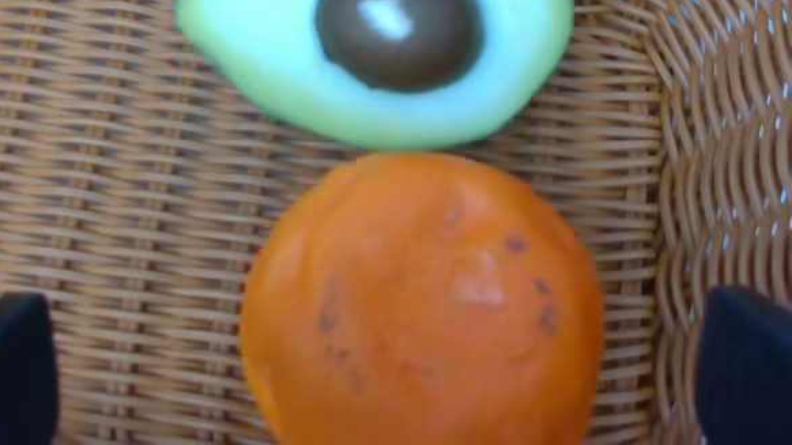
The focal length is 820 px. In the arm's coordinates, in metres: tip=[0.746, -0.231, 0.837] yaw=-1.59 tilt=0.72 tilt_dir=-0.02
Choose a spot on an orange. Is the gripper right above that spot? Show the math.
Orange: at (425, 302)
Going straight down, the gripper lands at: (381, 350)
Offset right in the image: about 0.009 m
Offset up in the image: about 0.008 m
Image right, in the arm's axes = (cos(yaw), sin(yaw)) = (cos(-1.59), sin(-1.59)) = (-0.019, -1.000)
Image up, in the arm's axes = (-sin(yaw), cos(yaw)) = (1.000, -0.019)
Move = offset right * image right + offset up * image up = 0.009 * (-0.019, -1.000) + 0.008 * (1.000, -0.019) = (0.008, -0.009) m
Target = tip + move = (0.746, -0.231) + (0.008, -0.009) = (0.754, -0.240) m
Distance to move = sqrt(0.008^2 + (-0.009)^2) = 0.012 m
Lined up (within 0.02 m)? 0.012 < 0.02, so yes
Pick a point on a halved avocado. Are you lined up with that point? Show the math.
Halved avocado: at (377, 11)
Going straight down, the gripper lands at: (381, 350)
Offset right in the image: about 0.001 m
Offset up in the image: about 0.070 m
Image right, in the arm's axes = (cos(yaw), sin(yaw)) = (cos(-1.59), sin(-1.59)) = (-0.019, -1.000)
Image up, in the arm's axes = (-sin(yaw), cos(yaw)) = (1.000, -0.019)
Move = offset right * image right + offset up * image up = 0.001 * (-0.019, -1.000) + 0.070 * (1.000, -0.019) = (0.070, -0.002) m
Target = tip + move = (0.746, -0.231) + (0.070, -0.002) = (0.816, -0.233) m
Distance to move = sqrt(0.070^2 + (-0.002)^2) = 0.070 m
Lined up (within 0.02 m)? 0.070 >= 0.02, so no
